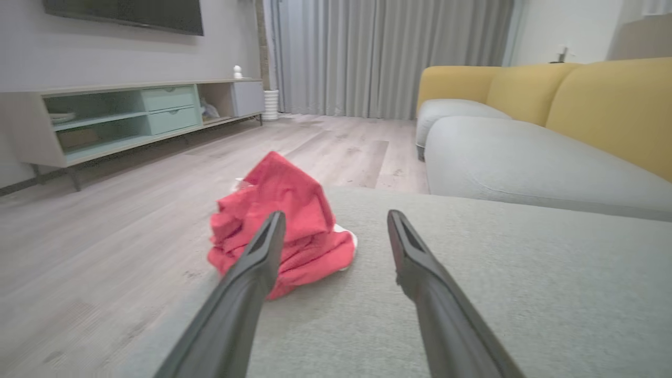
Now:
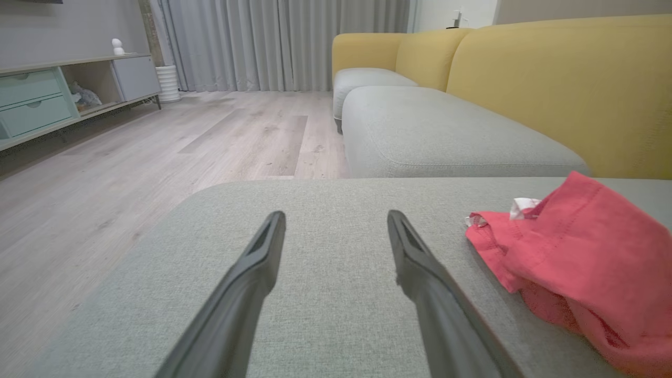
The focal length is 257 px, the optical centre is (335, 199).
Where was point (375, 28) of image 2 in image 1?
[467, 61]
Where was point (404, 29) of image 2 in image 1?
[499, 62]
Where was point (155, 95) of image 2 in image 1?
[259, 114]
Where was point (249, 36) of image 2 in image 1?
[343, 67]
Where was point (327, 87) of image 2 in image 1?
[410, 116]
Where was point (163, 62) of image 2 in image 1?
[269, 86]
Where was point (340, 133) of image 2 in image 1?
[421, 160]
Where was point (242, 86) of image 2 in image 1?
[330, 112]
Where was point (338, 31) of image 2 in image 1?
[428, 64]
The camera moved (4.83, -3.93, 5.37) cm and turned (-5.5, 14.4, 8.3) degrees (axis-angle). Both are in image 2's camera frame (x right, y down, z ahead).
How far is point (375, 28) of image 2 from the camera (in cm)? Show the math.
In image 1: (467, 61)
Lens distortion: small
Corrected for the turn = (467, 61) rotated by (5.5, -14.4, -8.3) degrees = (377, 28)
Disparity in x = 377 − 375 = 2 px, too small to triangulate
Depth by eye ≈ 314.6 cm
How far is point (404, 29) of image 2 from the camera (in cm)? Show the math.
In image 1: (499, 62)
Lens distortion: small
Corrected for the turn = (499, 62) rotated by (5.5, -14.4, -8.3) degrees = (405, 29)
Disparity in x = 405 − 404 = 1 px, too small to triangulate
Depth by eye ≈ 317.4 cm
